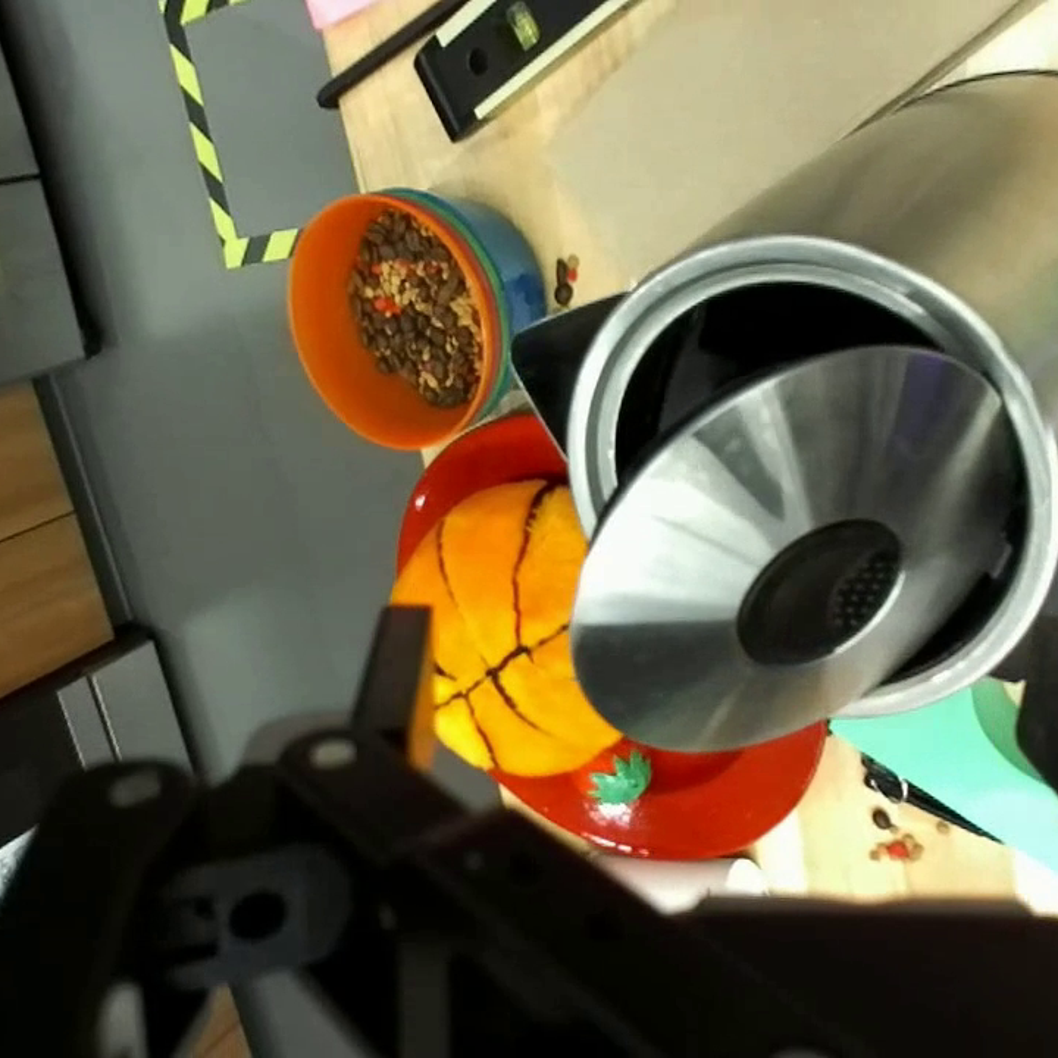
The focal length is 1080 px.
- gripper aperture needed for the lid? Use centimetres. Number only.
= 10.1
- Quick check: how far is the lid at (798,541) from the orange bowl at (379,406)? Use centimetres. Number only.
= 37.1
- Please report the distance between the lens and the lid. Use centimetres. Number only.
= 20.5
